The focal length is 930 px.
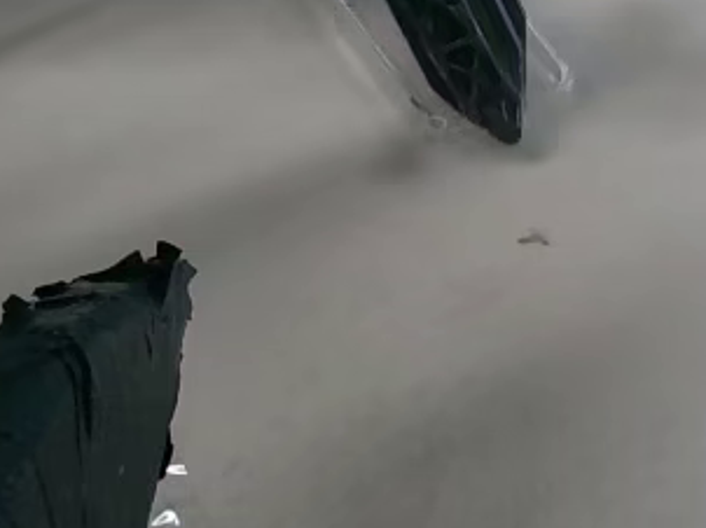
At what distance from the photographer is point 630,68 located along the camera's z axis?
0.951 ft

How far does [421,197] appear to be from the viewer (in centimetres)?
24.7

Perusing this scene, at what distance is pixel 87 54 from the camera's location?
11.03 inches

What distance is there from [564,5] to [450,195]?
0.105m

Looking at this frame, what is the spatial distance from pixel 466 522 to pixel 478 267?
0.225ft

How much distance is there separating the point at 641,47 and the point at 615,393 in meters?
0.139

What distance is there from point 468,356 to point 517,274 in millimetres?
29

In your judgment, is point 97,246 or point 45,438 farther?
point 97,246

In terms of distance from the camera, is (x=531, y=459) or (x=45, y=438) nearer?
(x=45, y=438)

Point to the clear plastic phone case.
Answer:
[545, 73]

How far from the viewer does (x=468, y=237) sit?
23.9 cm

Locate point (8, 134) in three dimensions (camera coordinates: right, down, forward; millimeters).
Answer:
(-95, -36, 257)

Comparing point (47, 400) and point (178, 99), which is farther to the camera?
point (178, 99)

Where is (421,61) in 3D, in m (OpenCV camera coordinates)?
(0.020, -0.059, 0.268)

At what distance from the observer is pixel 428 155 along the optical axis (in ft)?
0.845

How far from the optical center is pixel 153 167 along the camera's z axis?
0.251m

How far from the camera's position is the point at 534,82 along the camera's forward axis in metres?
0.281

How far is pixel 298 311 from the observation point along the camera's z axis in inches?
8.74
